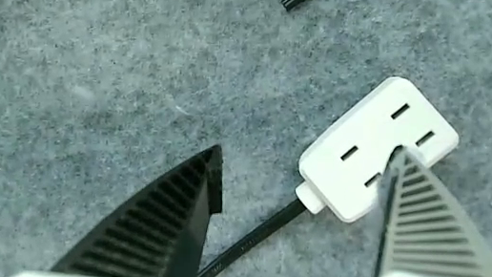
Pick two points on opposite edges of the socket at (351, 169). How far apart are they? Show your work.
Physical span ≈ 5.5 cm
Edges: (306, 207), (431, 104)
Span in the image = √((431 - 306)² + (207 - 104)²) = 162 px
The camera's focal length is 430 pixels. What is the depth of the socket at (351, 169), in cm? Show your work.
Depth = focal length · physical span / span in the image = 430 · 5.5 / 162 = 14.6 cm
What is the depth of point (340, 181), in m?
0.144
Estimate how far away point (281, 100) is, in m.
0.165
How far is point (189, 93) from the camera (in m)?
0.169
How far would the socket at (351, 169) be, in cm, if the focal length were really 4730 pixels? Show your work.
Depth = focal length · physical span / span in the image = 4730 · 5.5 / 162 = 160.6 cm
